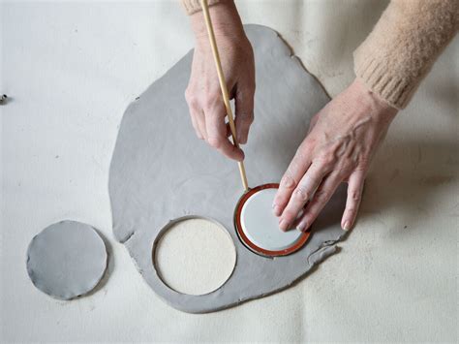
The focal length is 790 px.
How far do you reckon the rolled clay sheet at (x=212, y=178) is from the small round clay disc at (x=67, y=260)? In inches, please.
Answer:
Approx. 7.1 in
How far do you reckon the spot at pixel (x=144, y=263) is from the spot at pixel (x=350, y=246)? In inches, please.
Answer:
Approx. 8.7 in
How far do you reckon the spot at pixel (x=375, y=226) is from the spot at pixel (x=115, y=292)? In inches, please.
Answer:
Approx. 11.4 in
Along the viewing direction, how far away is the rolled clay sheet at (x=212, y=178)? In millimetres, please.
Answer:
Approx. 870 mm
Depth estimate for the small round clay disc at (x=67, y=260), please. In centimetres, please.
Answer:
Approx. 84.7 cm
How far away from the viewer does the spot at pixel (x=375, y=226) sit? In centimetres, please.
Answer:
Approx. 85.8 cm
